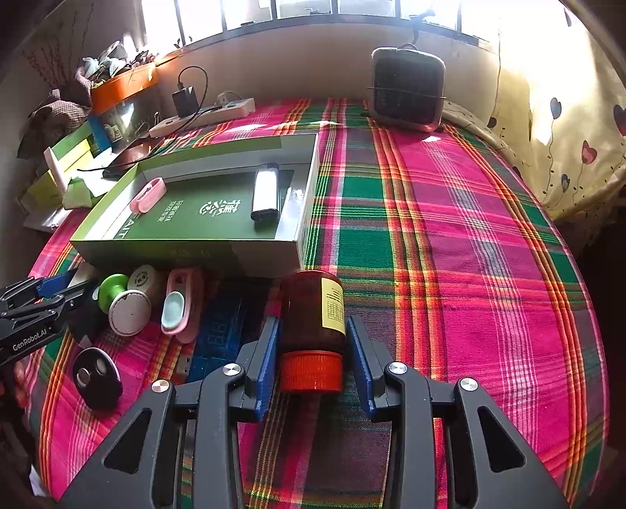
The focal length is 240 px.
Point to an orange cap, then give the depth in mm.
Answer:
[311,372], 93 mm

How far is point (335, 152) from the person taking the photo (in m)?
0.26

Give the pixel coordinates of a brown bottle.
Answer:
[313, 313]

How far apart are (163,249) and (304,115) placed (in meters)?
0.35

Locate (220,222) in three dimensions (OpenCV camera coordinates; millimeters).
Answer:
(-76, -34, 190)

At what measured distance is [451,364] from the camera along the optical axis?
10.7 cm

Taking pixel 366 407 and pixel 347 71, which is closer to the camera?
pixel 366 407

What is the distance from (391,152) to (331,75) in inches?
13.51

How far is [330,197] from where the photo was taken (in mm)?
203

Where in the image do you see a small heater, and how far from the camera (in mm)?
[407,92], 260 mm

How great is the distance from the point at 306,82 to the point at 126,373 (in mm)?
609

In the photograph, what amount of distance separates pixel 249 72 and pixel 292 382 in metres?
0.65

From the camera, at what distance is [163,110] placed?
533mm

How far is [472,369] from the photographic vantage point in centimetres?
10.3

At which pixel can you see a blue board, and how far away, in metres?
(221,336), 0.116 metres

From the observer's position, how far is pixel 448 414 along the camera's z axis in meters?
0.06

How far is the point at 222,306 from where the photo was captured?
127 millimetres

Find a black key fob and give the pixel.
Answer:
(97, 378)

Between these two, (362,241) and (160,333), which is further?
(362,241)

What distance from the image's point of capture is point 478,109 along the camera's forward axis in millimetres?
373

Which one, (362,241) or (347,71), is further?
(347,71)

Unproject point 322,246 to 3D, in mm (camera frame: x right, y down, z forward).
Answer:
(8, -11, 167)
